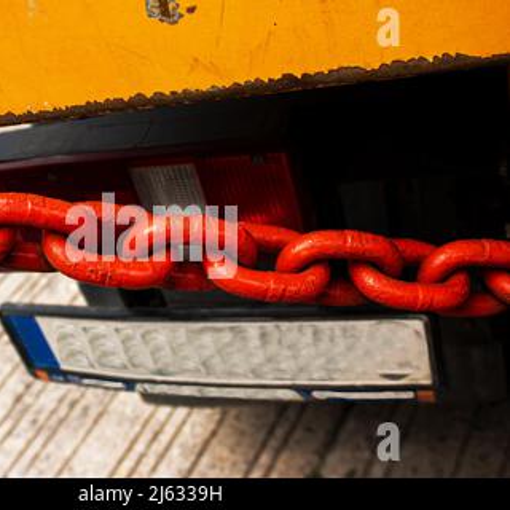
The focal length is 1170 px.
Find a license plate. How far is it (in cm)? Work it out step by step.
Pixel: (227, 354)
Opposite edges: (10, 335), (431, 364)
Size in pixels = sqrt((431 - 10)**2 + (364 - 335)**2) = 422 px
Real size ~ 51.0 cm
Depth = focal length * real size / size in pixels = 1170 * 51.0 / 422 = 141.4 cm
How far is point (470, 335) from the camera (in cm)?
139.6
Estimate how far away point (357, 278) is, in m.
1.152
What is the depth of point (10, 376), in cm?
201.3
